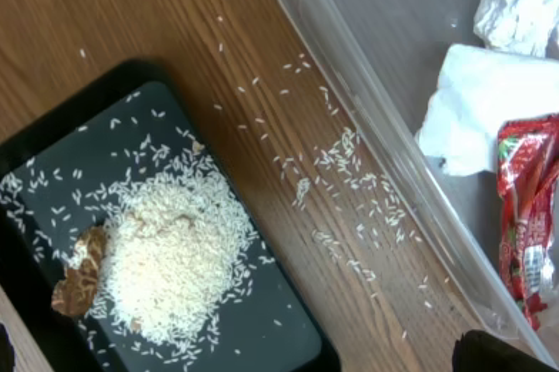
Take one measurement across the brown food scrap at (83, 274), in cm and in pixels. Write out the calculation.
True size: about 7.0 cm
Edge pixels: (64, 315), (104, 230)
Size in the image = sqrt((104 - 64)^2 + (315 - 230)^2) = 94 px
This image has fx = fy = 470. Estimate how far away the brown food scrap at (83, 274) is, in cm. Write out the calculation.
Depth = focal length * true size / size in the image = 470 * 7.0 / 94 = 35.0 cm
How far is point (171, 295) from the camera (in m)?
0.362
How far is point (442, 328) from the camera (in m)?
0.348
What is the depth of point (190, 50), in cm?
34.9
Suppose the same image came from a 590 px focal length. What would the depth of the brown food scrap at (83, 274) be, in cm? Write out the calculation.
Depth = focal length * true size / size in the image = 590 * 7.0 / 94 = 43.9 cm
